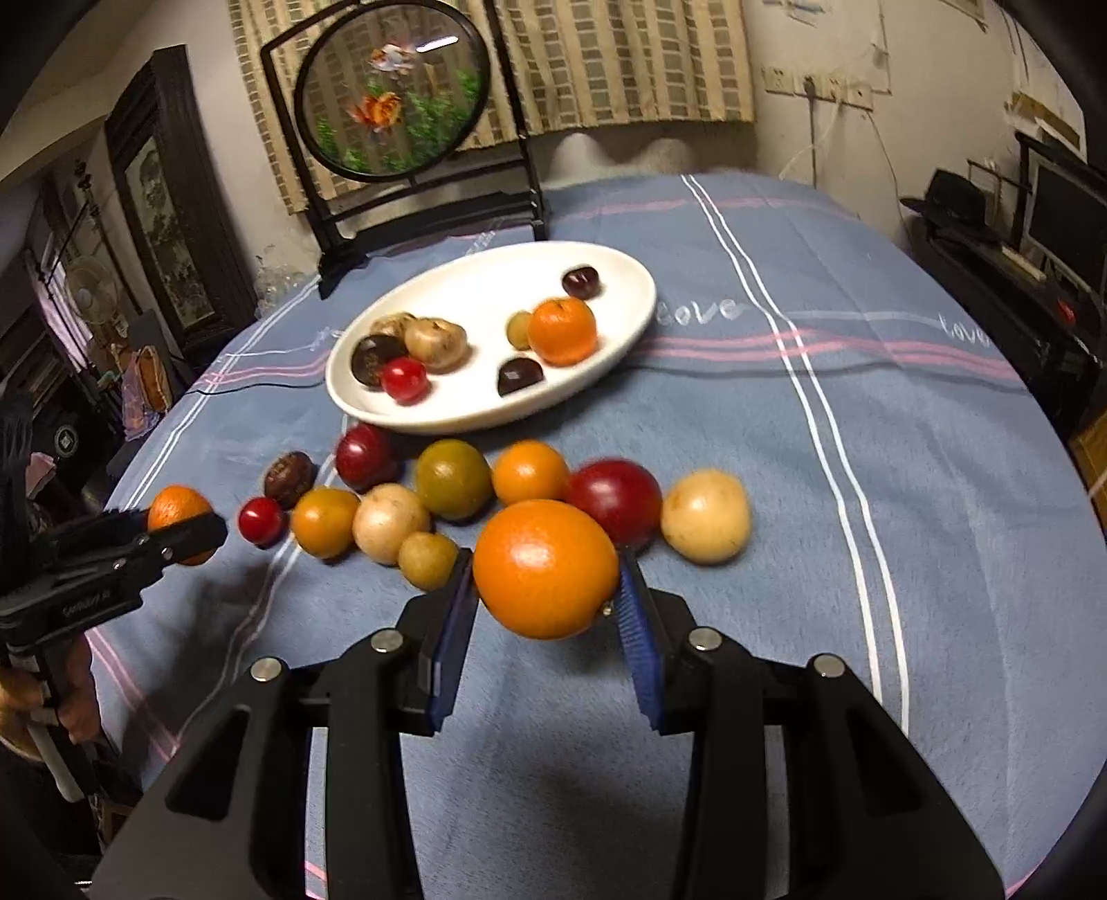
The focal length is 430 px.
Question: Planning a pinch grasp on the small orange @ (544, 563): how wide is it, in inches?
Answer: Probably around 1.4 inches.

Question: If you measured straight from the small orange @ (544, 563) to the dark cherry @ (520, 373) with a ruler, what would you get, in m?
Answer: Looks like 0.159 metres.

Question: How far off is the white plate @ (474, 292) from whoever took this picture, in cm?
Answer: I'd estimate 38.3 centimetres.

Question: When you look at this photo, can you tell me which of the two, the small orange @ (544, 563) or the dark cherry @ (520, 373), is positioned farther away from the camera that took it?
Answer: I think the dark cherry.

